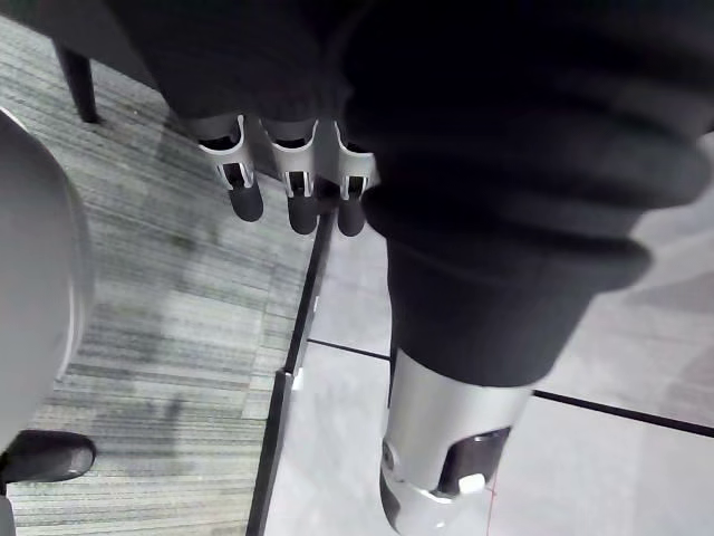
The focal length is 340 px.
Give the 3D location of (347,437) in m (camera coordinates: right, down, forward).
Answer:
(-0.027, 0.239, 0.507)

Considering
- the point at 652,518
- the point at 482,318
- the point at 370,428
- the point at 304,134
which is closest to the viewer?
the point at 482,318

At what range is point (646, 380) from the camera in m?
0.251

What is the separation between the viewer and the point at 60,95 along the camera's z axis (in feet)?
1.606

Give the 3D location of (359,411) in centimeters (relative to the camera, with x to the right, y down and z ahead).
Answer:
(-0.8, 19.8, 50.0)

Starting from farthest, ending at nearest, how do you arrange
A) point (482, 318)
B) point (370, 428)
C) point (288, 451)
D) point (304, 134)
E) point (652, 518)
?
point (288, 451) > point (370, 428) > point (652, 518) > point (304, 134) > point (482, 318)

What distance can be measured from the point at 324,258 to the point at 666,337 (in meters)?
0.566

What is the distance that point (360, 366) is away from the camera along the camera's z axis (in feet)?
1.717

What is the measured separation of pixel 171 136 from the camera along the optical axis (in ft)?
1.887

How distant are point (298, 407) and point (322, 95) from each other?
25.53 inches

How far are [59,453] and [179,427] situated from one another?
156mm

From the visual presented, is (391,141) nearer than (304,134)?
Yes

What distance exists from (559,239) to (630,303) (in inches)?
11.92

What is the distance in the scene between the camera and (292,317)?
2.333ft

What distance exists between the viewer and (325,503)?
0.510 m

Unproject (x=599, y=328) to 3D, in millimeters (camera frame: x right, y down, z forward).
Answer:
(199, 42, 284)

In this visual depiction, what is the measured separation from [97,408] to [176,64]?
2.045 ft

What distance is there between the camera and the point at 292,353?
2.276ft

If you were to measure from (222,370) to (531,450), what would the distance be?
0.523m

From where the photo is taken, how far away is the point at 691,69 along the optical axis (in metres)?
0.037

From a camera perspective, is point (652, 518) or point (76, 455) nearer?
point (652, 518)

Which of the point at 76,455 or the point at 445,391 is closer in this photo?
the point at 445,391

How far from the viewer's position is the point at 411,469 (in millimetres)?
72
